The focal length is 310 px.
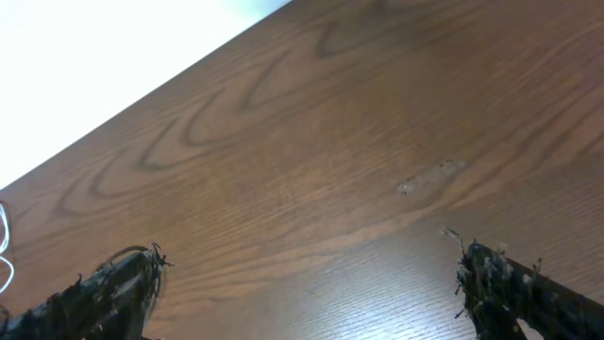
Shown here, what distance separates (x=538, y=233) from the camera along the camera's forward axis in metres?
0.33

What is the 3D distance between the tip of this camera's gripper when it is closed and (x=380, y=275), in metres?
0.32

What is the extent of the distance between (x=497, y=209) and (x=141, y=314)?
37.7 centimetres

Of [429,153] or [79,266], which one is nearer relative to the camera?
[429,153]

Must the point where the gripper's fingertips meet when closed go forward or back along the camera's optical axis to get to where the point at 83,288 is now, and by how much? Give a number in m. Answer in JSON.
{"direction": "back", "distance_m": 0.024}

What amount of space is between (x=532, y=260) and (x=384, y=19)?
33.6cm

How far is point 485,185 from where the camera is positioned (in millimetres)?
352

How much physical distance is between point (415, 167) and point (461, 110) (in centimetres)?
8.6

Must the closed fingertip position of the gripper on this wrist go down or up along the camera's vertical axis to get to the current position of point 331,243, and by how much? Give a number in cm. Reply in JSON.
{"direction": "down", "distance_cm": 6.2}

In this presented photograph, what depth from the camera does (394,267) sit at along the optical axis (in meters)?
0.38

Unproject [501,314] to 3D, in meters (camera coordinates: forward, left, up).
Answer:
(0.079, -0.053, -0.038)

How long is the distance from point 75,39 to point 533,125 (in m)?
0.54

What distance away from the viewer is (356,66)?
1.332 ft

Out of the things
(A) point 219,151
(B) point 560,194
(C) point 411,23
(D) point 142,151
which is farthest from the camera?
(D) point 142,151

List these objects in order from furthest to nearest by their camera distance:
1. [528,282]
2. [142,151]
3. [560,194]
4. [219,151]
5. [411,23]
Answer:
[142,151] > [219,151] > [411,23] > [560,194] > [528,282]

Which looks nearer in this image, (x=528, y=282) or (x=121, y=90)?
(x=528, y=282)

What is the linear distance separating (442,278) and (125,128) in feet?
1.71

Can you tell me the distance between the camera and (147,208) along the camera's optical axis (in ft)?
1.60

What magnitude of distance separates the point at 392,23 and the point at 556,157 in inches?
9.76

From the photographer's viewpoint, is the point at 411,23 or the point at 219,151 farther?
the point at 219,151

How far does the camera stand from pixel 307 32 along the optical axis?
0.43 metres

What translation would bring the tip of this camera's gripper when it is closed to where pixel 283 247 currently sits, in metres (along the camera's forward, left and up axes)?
(0.323, 0.021, -0.073)

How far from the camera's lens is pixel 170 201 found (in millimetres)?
476

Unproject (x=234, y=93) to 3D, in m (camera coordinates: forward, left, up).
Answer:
(0.455, 0.096, 0.112)

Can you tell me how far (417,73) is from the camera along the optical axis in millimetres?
383

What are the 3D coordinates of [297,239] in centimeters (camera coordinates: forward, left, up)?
(41.3, 0.2, -9.5)

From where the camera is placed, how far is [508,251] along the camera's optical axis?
0.34 meters
